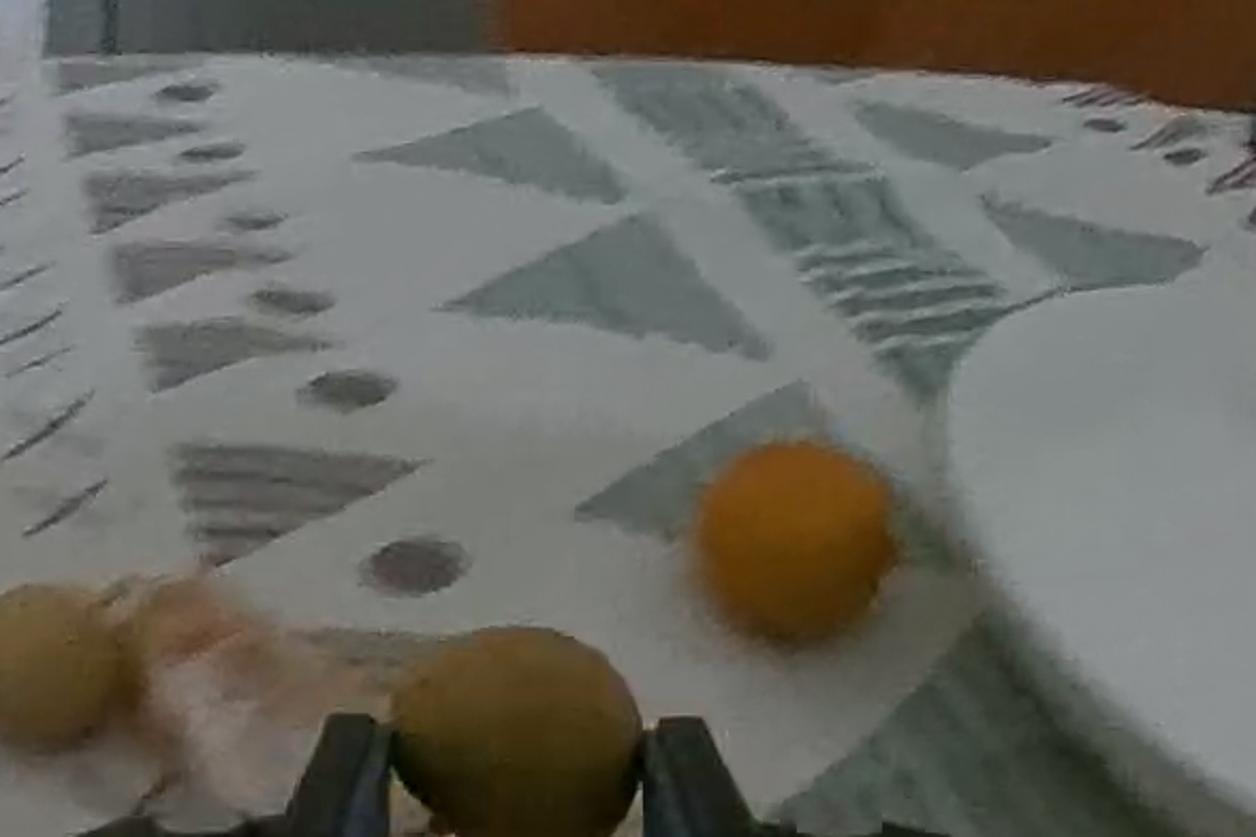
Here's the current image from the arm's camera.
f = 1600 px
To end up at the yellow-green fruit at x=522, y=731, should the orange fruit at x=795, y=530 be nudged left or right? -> left
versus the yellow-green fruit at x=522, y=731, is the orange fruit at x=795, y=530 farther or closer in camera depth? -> farther
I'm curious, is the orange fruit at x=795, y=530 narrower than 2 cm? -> no
